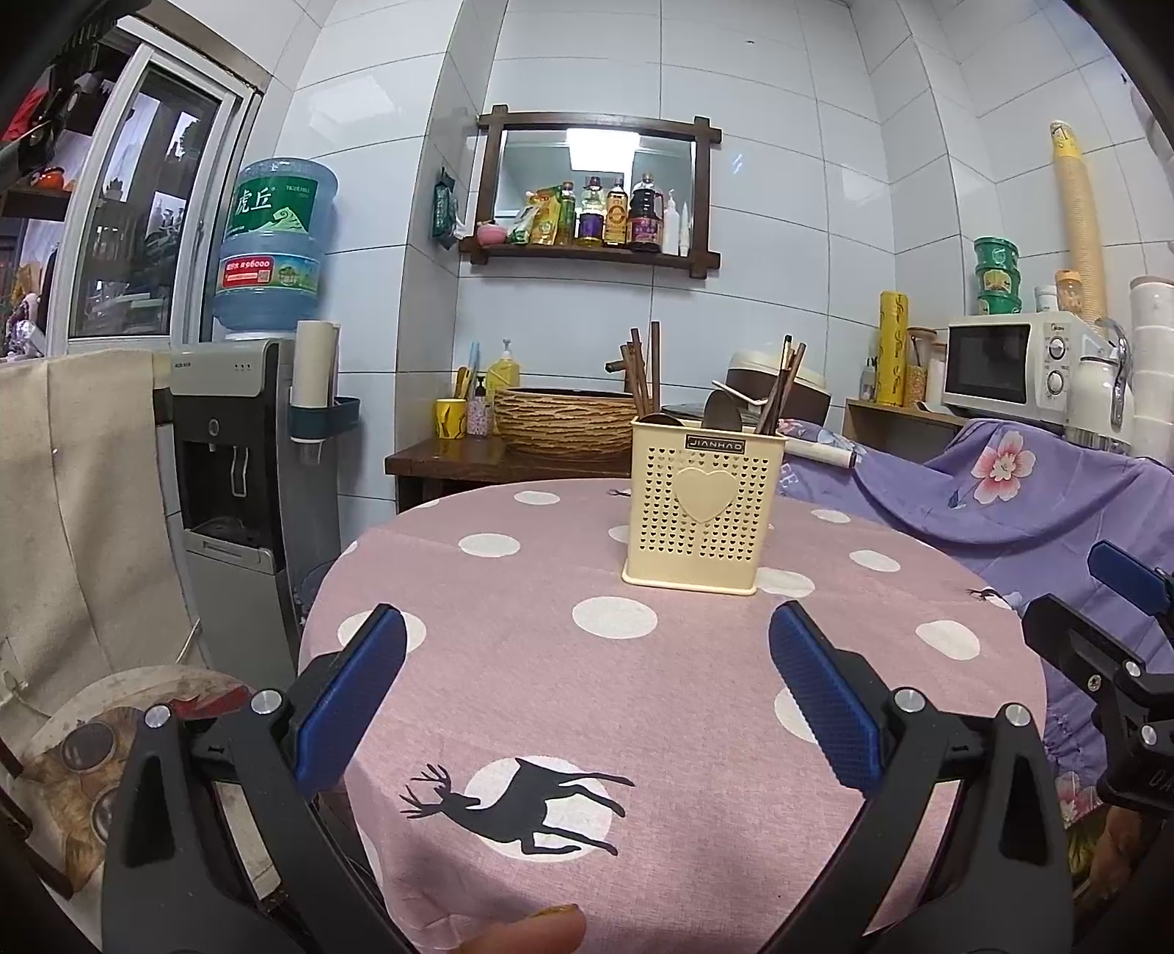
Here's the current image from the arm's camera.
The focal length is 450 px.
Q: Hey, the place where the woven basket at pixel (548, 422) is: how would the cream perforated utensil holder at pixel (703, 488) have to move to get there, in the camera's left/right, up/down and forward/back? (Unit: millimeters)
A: Left 183 mm; up 120 mm; forward 541 mm.
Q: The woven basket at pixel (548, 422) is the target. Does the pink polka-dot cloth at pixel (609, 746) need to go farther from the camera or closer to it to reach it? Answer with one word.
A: Farther.
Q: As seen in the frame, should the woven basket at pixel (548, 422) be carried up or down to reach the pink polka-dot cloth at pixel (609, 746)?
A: Down.
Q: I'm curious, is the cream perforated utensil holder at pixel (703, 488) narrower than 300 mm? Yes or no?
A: Yes.
